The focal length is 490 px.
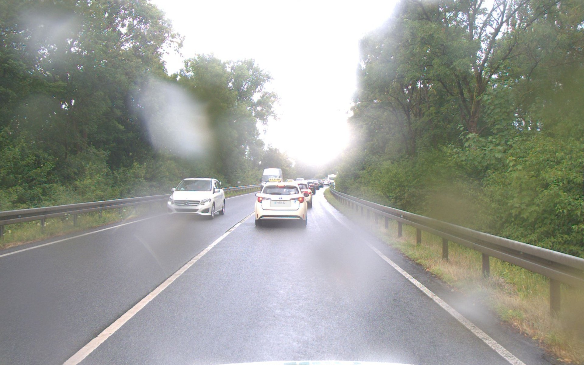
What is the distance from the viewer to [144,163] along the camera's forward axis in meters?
32.6

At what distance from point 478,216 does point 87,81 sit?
1707 centimetres

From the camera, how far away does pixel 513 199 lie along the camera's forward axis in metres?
10.3

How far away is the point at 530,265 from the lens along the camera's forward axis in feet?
19.6

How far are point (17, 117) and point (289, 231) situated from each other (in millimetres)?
11613

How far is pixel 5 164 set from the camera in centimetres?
1694

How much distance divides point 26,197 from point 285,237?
415 inches

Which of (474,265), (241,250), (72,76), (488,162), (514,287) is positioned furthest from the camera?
(72,76)

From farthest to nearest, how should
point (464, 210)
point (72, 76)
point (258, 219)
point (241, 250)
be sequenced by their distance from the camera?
point (72, 76) > point (258, 219) > point (464, 210) > point (241, 250)

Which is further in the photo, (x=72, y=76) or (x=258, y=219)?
(x=72, y=76)

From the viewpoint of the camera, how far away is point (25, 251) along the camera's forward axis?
10.4 m

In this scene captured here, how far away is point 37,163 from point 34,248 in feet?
32.5

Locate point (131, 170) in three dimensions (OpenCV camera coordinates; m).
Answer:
(-9.87, -0.50, 29.37)

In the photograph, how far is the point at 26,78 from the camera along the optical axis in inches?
752

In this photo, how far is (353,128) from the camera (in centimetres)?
4606

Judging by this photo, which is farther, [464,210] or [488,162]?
[464,210]

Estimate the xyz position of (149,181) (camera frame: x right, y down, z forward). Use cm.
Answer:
(-991, 14, 3298)

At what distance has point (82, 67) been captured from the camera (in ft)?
67.0

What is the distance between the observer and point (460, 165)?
56.7 ft

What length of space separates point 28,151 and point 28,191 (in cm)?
154

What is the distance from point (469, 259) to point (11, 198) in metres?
14.2

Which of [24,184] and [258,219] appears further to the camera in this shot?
[24,184]

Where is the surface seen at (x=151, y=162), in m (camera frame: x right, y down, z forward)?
(-9.69, -1.11, 32.75)
